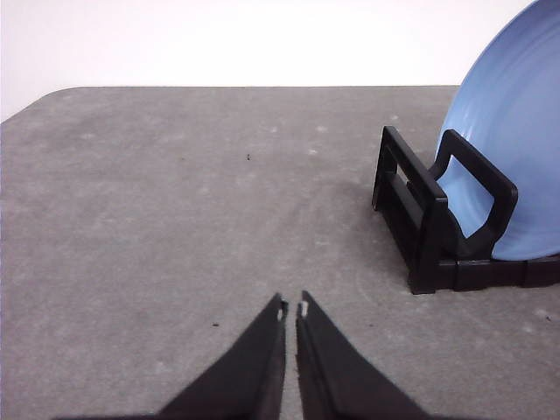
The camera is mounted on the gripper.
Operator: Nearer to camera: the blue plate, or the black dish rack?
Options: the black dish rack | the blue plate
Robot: the black dish rack
